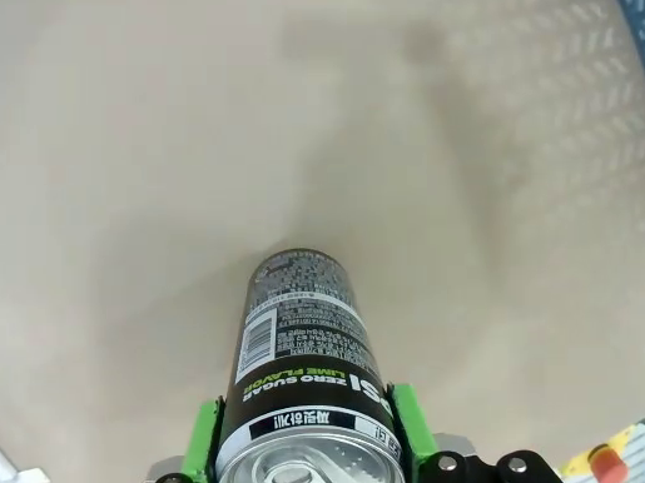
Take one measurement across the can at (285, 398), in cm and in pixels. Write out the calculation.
Physical size ≈ 4.6 cm
Opposite edges: (226, 398), (386, 398)
Size in pixels = 386 - 226 = 160 px
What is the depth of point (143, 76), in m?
0.22
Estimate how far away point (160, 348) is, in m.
0.27
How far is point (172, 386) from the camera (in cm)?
28.3
